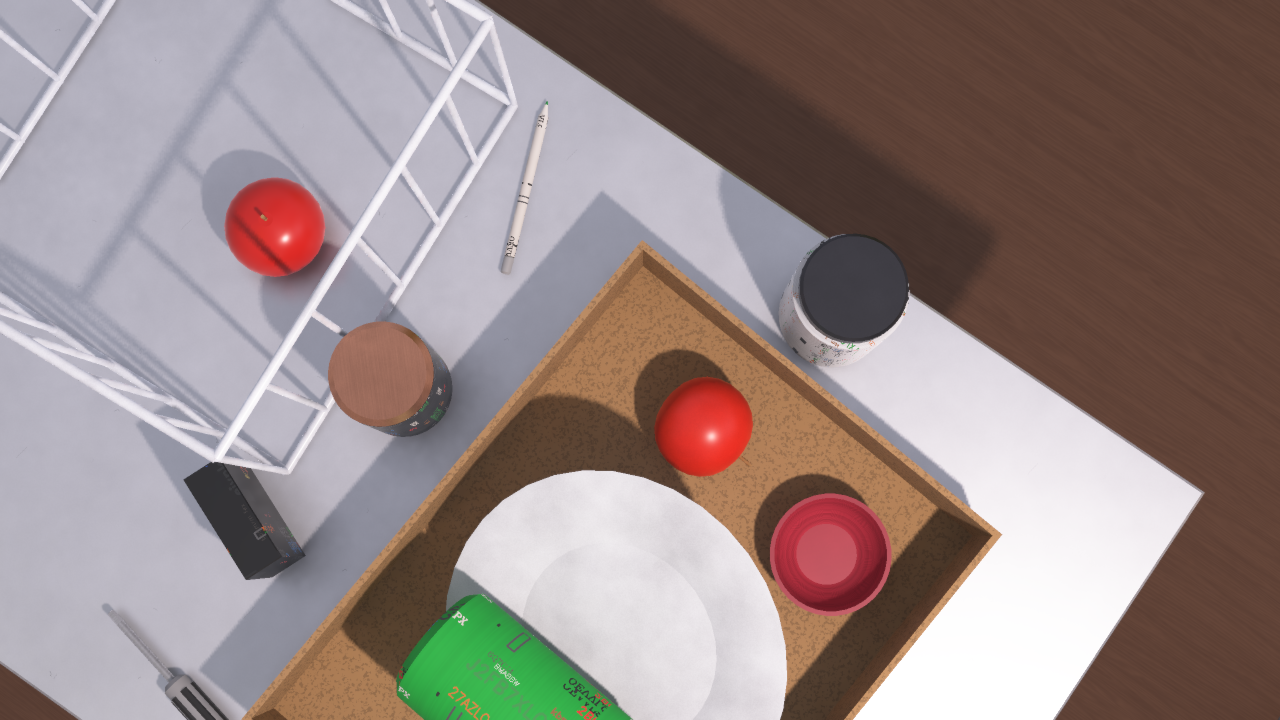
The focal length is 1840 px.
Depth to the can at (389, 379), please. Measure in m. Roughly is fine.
Around 1.1 meters
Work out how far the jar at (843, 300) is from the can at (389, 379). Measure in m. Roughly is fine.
Around 0.3 meters
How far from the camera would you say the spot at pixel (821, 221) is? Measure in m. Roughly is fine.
Around 1.9 meters
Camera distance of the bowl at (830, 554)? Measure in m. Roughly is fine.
Around 1.2 meters
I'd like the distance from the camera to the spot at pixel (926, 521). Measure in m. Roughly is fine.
Around 1.3 meters
